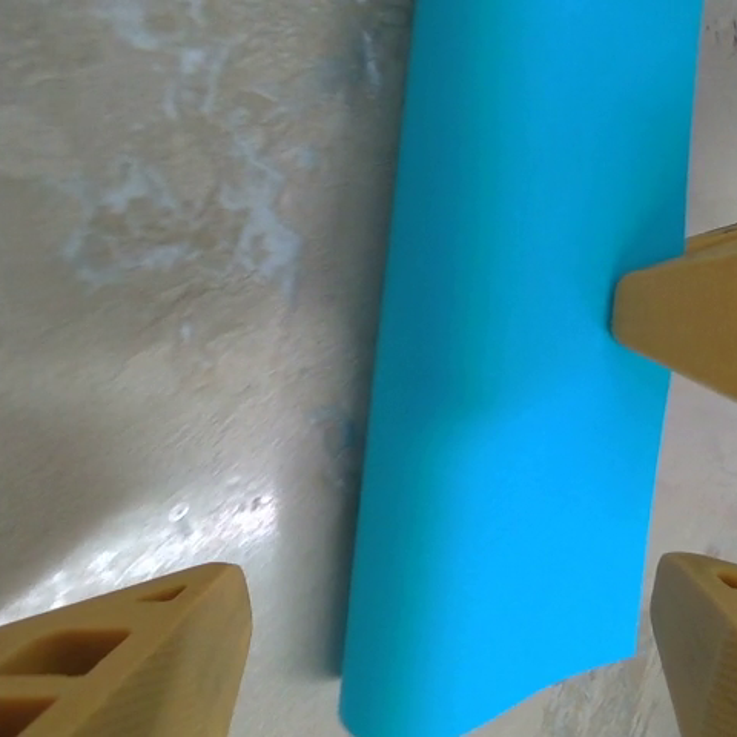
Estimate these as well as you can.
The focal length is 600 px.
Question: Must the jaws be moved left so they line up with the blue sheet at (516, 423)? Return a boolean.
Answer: false

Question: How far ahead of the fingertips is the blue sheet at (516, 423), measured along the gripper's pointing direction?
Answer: 1.4 inches

